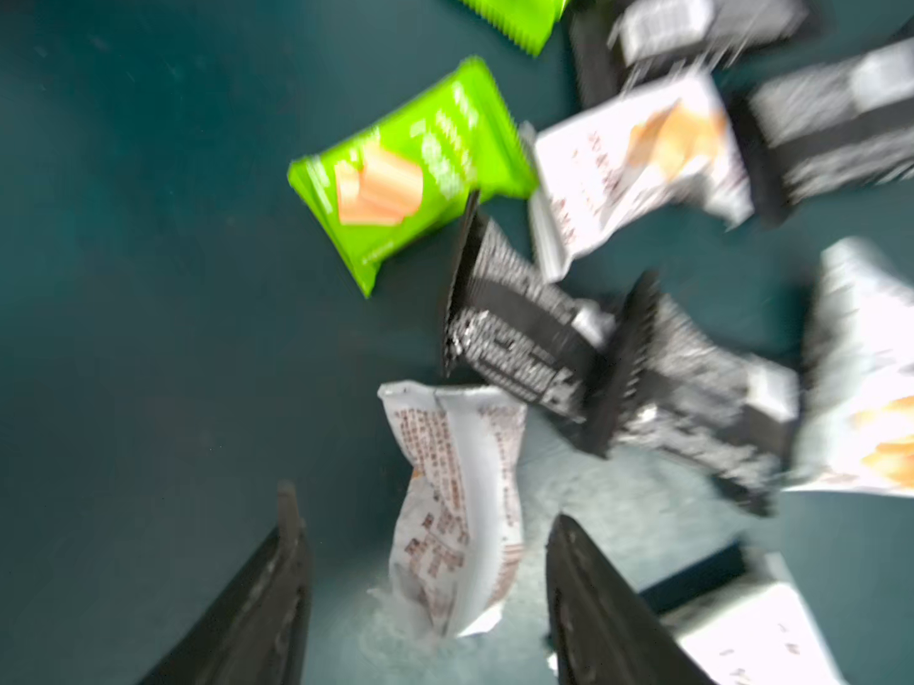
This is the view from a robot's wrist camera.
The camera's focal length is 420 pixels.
how far till the fingertips are even with the black packet seen at (872, 118)
Answer in mm. Digits only.

95

Before grasping the black packet seen at (872, 118), what lateral and vertical alignment move is needed in mm? Digits only. Positive means right and down.

(+153, -75)

